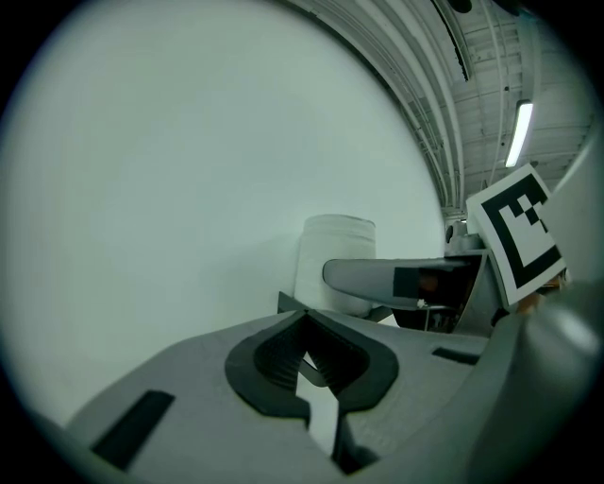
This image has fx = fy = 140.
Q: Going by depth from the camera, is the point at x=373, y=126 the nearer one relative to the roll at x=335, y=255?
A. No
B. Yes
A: A. No
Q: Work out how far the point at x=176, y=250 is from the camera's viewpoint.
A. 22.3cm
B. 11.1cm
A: B. 11.1cm
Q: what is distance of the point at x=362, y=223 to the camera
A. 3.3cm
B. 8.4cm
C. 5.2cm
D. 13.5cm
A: D. 13.5cm
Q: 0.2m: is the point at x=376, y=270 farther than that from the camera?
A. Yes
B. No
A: B. No
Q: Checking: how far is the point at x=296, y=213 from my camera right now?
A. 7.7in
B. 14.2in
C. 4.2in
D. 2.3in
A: A. 7.7in
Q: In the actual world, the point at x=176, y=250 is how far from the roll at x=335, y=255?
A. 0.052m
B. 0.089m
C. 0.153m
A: C. 0.153m
